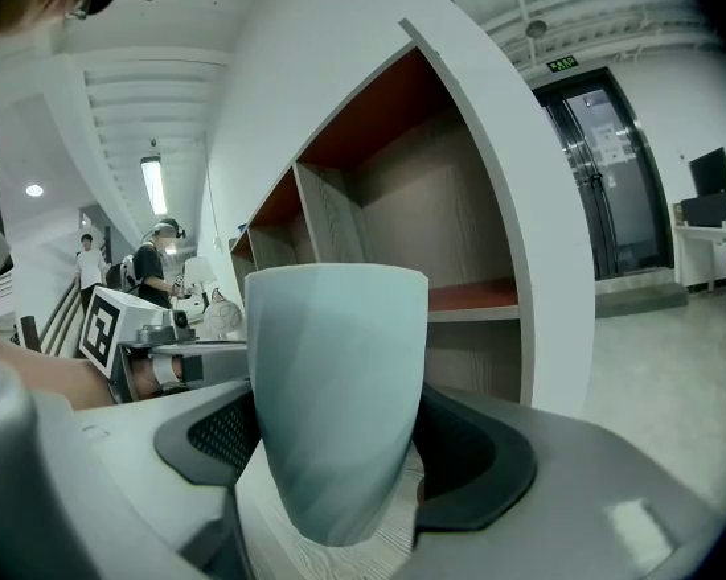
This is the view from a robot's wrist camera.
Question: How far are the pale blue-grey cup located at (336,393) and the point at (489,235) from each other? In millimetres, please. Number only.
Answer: 290

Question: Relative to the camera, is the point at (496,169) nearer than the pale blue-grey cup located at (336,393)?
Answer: no

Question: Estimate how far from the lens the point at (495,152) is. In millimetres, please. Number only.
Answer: 128

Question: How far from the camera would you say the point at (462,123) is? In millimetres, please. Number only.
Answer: 226

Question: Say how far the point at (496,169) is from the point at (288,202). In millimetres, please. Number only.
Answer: 438

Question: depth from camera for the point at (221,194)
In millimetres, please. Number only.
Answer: 1172

